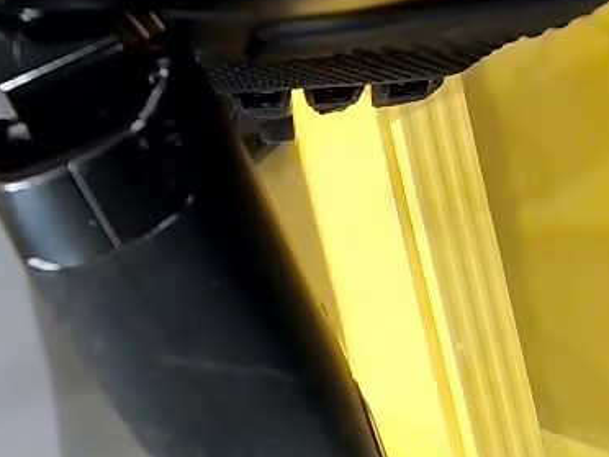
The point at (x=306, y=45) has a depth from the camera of 0.06 meters.
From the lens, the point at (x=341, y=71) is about 0.08 meters away.
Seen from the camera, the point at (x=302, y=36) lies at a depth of 0.06 meters.
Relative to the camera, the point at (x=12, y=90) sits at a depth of 0.06 meters.
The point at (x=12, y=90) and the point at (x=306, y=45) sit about 0.04 meters from each other.
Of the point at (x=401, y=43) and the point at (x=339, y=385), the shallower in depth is the point at (x=401, y=43).
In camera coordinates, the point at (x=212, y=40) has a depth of 0.06 meters.
